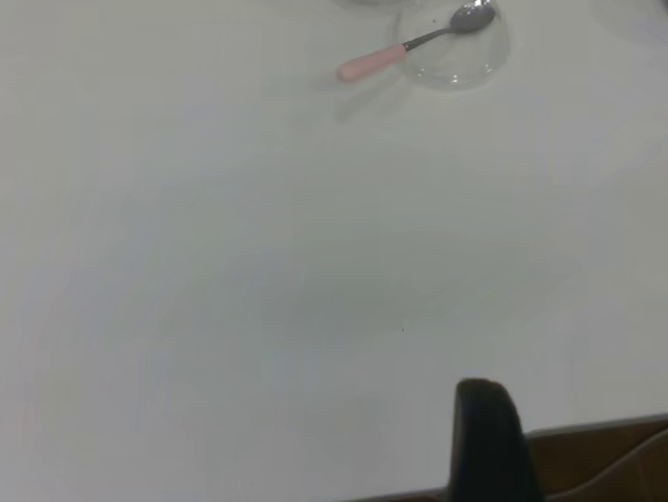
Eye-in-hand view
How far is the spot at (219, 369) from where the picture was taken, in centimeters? Somewhere near 48.8 centimetres.
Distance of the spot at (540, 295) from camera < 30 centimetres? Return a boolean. false
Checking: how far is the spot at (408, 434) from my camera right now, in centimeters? I'd estimate 46.5 centimetres.
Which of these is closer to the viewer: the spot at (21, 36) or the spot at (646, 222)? The spot at (646, 222), it seems.
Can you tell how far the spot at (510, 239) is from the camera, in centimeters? About 51.5 centimetres from the camera.
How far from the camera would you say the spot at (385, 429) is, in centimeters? It's 46.7 centimetres away.
